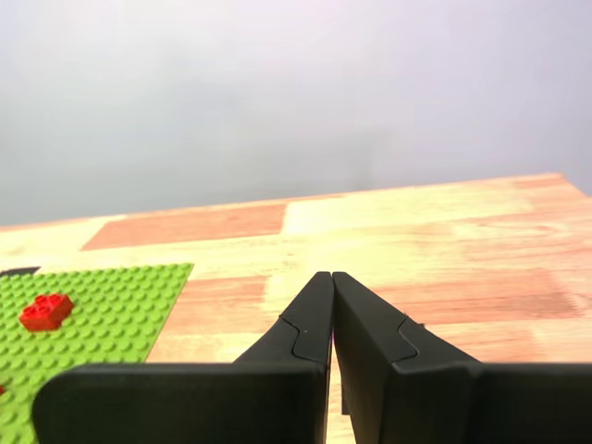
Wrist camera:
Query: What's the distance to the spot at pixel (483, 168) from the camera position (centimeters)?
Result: 102 centimeters
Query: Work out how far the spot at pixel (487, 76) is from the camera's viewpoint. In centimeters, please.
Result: 89 centimeters
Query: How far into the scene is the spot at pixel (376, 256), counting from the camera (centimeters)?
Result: 39 centimeters
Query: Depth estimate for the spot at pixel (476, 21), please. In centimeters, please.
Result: 83 centimeters
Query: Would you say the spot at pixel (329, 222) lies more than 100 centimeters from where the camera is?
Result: No
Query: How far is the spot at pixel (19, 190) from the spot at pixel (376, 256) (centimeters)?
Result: 129 centimeters
